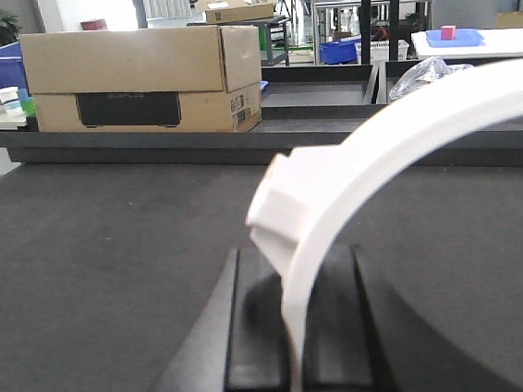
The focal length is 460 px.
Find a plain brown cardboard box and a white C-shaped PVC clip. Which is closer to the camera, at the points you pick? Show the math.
Plain brown cardboard box: at (206, 64), depth ≈ 93.0 cm
White C-shaped PVC clip: at (310, 191), depth ≈ 8.6 cm
Depths: 8.6 < 93.0
Closer: white C-shaped PVC clip
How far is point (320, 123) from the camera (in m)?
1.196
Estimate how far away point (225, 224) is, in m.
0.772
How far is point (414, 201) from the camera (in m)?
0.789
